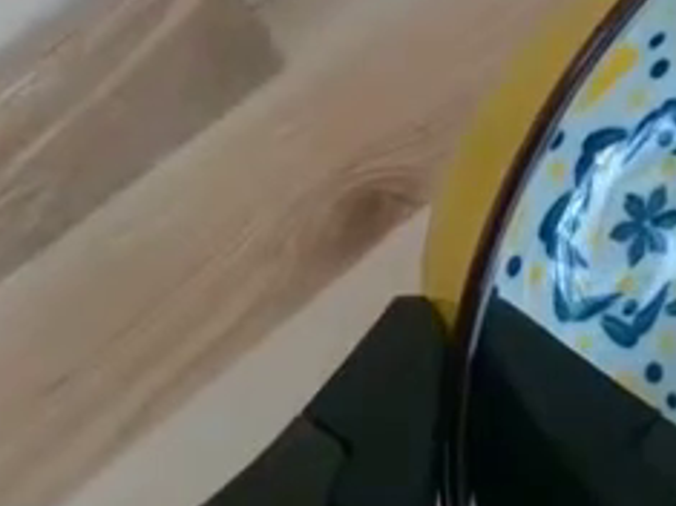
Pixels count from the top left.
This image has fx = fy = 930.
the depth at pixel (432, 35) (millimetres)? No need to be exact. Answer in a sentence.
The depth of pixel (432, 35) is 207 mm.
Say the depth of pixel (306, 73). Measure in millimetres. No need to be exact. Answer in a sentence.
From the viewpoint of this photo, pixel (306, 73) is 198 mm away.
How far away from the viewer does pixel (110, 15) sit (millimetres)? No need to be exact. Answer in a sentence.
The distance between the lens and pixel (110, 15) is 183 mm.
